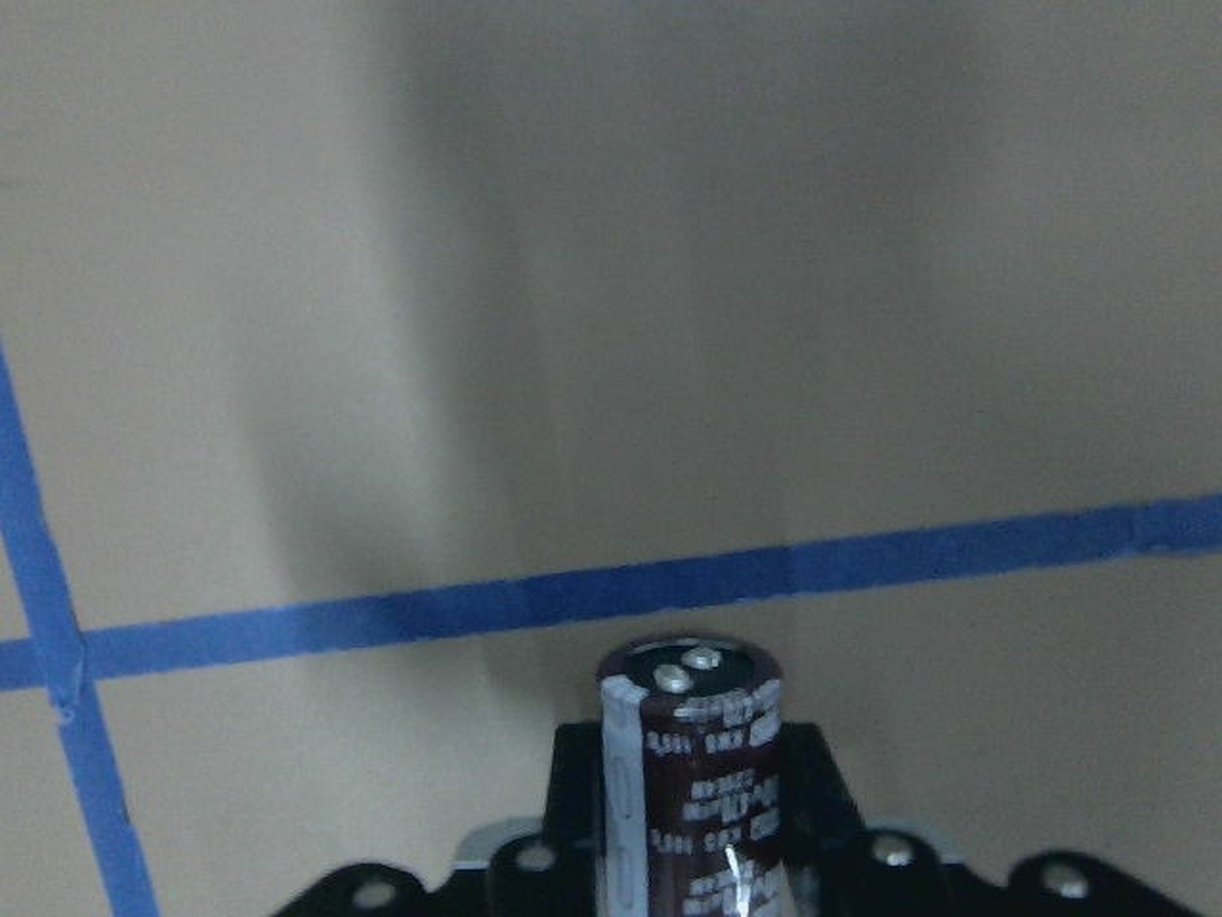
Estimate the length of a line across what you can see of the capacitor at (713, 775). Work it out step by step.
Real size ≈ 2.8 cm
Opposite edges: (604, 778), (777, 774)
Size in the image = sqrt((777 - 604)^2 + (778 - 774)^2) = 173 px
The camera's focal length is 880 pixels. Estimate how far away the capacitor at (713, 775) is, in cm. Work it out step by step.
Distance = focal length * real size / size in the image = 880 * 2.8 / 173 = 14.2 cm
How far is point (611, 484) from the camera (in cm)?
16.1
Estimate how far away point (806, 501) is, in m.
0.160
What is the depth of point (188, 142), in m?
0.153
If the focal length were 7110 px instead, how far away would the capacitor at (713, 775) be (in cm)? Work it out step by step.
Distance = focal length * real size / size in the image = 7110 * 2.8 / 173 = 115.1 cm
